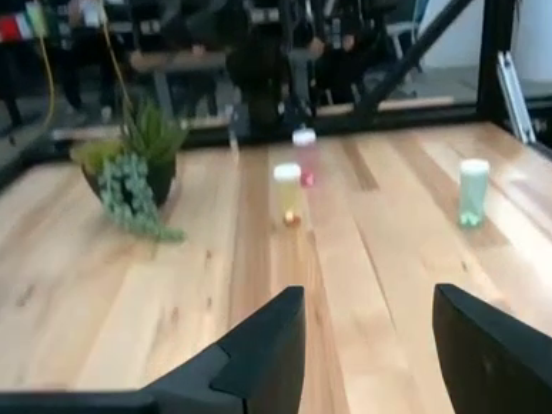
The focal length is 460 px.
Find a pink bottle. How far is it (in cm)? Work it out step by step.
Position in the image: (304, 134)
Endpoints: (303, 129), (308, 186)
Apparent size = sqrt((308 - 303)^2 + (186 - 129)^2) = 57 px
Physical size ≈ 6.9 cm
Distance = focal length * physical size / apparent size = 460 * 6.9 / 57 = 55.7 cm
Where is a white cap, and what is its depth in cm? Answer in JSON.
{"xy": [288, 172], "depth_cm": 45.5}
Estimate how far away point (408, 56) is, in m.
0.704
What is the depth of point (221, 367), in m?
0.067
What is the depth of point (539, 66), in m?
3.657
